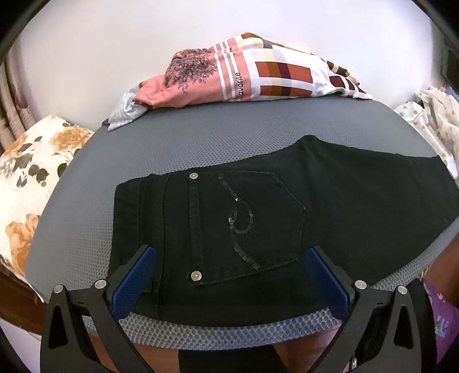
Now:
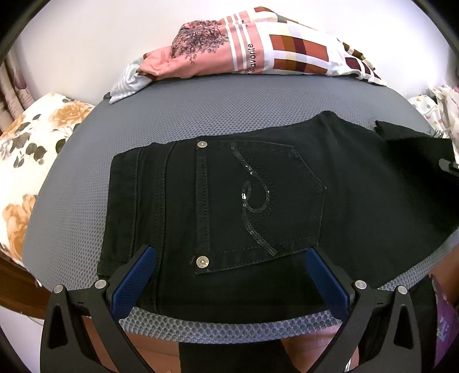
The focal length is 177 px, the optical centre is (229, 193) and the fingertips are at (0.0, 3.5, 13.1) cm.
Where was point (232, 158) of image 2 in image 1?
[220, 187]
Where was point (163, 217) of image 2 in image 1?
[162, 240]
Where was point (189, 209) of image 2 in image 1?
[185, 232]
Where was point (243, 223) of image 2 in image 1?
[231, 243]
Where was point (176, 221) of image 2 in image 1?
[174, 242]
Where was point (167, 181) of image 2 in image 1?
[164, 209]
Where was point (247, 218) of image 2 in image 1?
[234, 239]
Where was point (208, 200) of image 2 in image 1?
[200, 224]
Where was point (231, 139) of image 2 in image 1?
[219, 169]
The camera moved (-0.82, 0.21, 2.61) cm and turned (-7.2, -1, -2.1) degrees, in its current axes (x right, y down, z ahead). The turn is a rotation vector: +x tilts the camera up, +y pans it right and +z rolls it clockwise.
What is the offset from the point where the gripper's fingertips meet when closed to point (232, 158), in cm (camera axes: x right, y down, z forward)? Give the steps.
Same point in image 1: (220, 187)
Lens distortion: small
Without the rotation = (220, 187) rotated by (7.2, 1, 2.1) degrees = (224, 164)
Shift in x = 224 - 232 = -8 px, too small to triangulate
Estimated depth ≈ 16.5 cm
Right of the camera = (x - centre x) * depth / focal length = (232 - 229) * 16.5 / 177 = 0.3 cm
Down from the camera = (y - centre y) * depth / focal length = (158 - 193) * 16.5 / 177 = -3.3 cm
Offset = (right, down, depth) - fingertips = (0.3, -3.3, 16.5) - (0.0, 3.5, 13.1) = (0.3, -6.8, 3.4) cm
Would the fingertips close on that exact spot? no
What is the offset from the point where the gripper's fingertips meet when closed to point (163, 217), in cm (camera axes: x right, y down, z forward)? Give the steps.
Same point in image 1: (162, 240)
Lens distortion: small
Without the rotation = (162, 240) rotated by (7.2, 1, 2.1) degrees = (166, 214)
Shift in x = 166 - 163 = 3 px, too small to triangulate
Estimated depth ≈ 13.9 cm
Right of the camera ≈ -5.6 cm
Down from the camera ≈ 2.0 cm
Offset = (right, down, depth) - fingertips = (-5.6, 2.0, 13.9) - (0.0, 3.5, 13.1) = (-5.6, -1.5, 0.8) cm
Would the fingertips close on that exact spot? no
